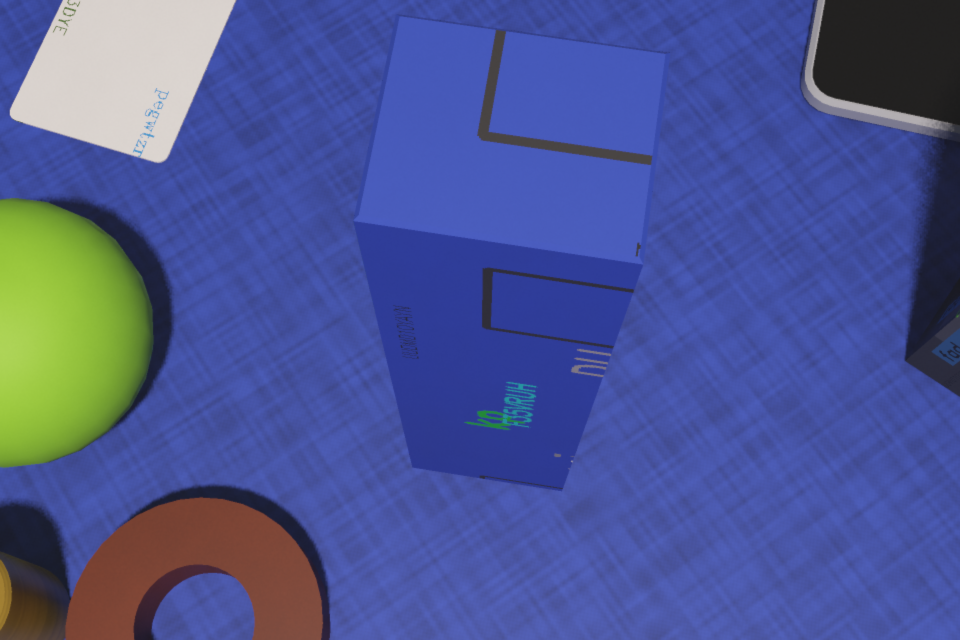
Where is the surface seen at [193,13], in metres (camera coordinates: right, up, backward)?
(-0.094, 0.101, -0.410)

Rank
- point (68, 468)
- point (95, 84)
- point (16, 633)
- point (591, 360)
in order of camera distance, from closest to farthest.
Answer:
1. point (591, 360)
2. point (16, 633)
3. point (68, 468)
4. point (95, 84)

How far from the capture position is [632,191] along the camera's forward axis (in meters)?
0.188

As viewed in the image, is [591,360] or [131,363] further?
[131,363]

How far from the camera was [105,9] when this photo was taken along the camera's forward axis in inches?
16.15

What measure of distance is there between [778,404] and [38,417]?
207 millimetres

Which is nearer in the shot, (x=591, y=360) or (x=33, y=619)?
(x=591, y=360)

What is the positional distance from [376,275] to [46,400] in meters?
0.142

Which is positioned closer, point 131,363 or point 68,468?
point 131,363

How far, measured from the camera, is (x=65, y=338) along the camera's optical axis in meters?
0.313

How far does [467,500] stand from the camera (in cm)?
36.1

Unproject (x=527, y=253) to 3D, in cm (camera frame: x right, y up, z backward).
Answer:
(0.7, 1.0, -18.9)

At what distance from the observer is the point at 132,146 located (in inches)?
15.54

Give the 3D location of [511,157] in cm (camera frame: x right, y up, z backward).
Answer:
(0.5, 2.5, -19.0)

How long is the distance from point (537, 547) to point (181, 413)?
112 mm

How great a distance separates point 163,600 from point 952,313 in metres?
0.234

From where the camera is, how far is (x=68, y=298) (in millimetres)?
315

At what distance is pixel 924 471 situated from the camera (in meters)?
0.364

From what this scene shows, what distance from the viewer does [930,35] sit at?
0.400m

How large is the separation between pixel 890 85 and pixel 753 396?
111mm

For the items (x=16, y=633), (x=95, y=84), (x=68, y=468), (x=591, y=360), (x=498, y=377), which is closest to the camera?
(x=591, y=360)

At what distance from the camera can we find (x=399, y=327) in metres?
0.235

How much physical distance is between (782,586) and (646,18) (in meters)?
0.186
